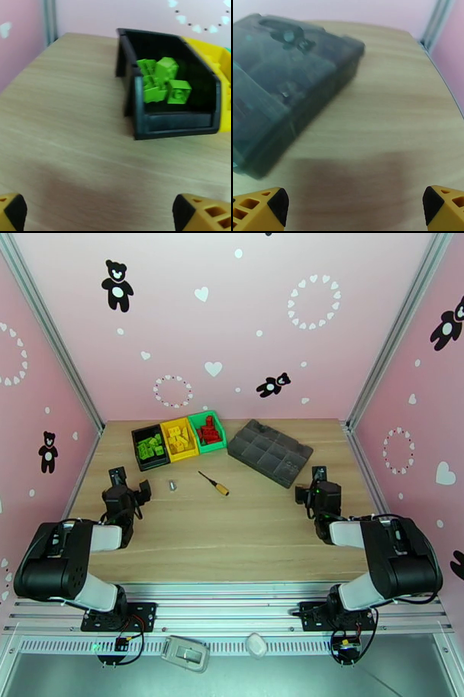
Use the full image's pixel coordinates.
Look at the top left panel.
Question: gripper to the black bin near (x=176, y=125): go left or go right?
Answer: Right, that's it.

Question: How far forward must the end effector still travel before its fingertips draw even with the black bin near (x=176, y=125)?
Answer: Something like 0.10 m.

